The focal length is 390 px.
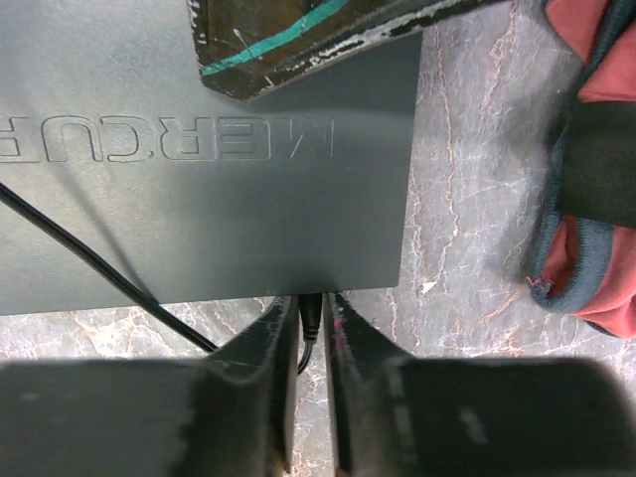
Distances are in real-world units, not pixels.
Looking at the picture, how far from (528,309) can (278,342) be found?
0.458ft

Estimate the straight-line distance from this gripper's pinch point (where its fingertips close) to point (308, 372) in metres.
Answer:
0.042

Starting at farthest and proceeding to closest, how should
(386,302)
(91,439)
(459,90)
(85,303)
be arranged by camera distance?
(386,302) > (459,90) > (85,303) > (91,439)

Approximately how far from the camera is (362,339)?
0.093 metres

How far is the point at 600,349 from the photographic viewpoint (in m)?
0.198

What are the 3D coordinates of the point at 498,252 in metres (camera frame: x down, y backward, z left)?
(0.006, -0.165, -0.078)

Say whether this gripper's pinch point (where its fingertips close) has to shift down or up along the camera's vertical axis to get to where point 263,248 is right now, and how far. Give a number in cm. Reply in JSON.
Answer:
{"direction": "up", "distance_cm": 1.8}

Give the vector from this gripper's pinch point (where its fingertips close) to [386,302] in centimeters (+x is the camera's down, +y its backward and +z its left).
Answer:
(0.6, -1.5, -3.1)

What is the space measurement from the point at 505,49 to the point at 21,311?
17.7 cm

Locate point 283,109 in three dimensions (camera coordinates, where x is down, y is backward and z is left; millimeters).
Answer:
(-35, -106, 9)

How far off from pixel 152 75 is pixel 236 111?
22mm

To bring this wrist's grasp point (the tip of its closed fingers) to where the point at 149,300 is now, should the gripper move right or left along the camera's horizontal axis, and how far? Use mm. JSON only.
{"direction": "left", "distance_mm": 48}

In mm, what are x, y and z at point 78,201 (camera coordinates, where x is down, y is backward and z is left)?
(-10, -104, 65)

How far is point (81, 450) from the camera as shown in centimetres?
2.9

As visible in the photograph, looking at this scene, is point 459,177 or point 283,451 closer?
point 283,451

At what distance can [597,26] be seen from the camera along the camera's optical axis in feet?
0.437

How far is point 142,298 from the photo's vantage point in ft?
0.377

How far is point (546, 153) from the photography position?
153 mm

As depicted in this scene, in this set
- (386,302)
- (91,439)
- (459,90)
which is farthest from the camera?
(386,302)

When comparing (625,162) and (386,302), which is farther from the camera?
(386,302)

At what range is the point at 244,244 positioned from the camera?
0.384 feet

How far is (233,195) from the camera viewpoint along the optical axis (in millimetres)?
111

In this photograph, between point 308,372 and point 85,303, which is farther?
point 308,372

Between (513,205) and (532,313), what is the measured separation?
5.7 centimetres

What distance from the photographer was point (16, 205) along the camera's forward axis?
0.325 feet

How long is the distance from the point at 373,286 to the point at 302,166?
4.7cm

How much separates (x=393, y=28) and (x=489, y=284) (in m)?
0.137
